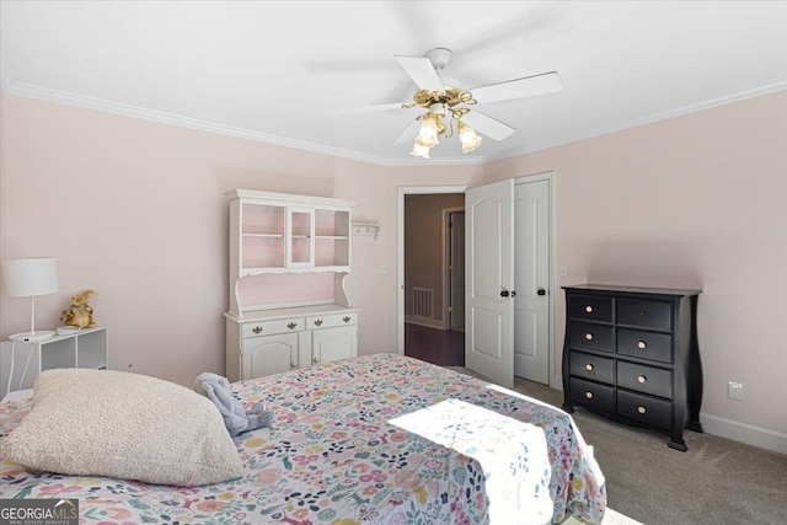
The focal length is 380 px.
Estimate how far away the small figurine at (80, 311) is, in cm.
255.7
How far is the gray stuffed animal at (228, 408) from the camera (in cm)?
150.5
